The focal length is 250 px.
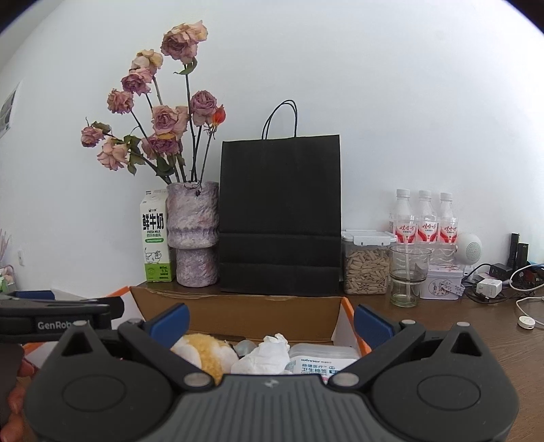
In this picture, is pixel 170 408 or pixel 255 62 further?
pixel 255 62

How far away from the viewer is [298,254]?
0.510m

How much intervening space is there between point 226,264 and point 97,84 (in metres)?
0.869

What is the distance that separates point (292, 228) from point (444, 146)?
1.522 ft

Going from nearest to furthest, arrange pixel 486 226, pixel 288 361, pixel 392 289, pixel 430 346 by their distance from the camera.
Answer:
1. pixel 430 346
2. pixel 288 361
3. pixel 392 289
4. pixel 486 226

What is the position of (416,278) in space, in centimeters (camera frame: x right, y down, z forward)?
(28.1, 6.4, 43.5)

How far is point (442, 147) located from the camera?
1.670 ft

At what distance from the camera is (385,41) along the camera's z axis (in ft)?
1.561

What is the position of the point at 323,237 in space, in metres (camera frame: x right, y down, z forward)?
(0.100, -0.017, 0.492)

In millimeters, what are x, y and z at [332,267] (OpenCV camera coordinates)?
(120, 44, 499)

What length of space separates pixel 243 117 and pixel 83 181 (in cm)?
64.4

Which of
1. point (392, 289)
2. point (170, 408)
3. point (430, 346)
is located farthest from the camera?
point (392, 289)

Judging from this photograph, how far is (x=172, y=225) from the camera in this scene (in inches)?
21.33

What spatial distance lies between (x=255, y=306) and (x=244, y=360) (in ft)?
0.571

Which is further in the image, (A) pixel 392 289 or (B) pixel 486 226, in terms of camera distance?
(B) pixel 486 226

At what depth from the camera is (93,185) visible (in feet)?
2.331

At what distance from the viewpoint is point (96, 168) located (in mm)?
697

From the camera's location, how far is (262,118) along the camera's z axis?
57.7 centimetres

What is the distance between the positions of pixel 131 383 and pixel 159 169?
0.565m

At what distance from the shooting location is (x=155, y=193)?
0.590m

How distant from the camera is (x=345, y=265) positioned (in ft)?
1.671

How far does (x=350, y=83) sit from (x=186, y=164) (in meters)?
0.453
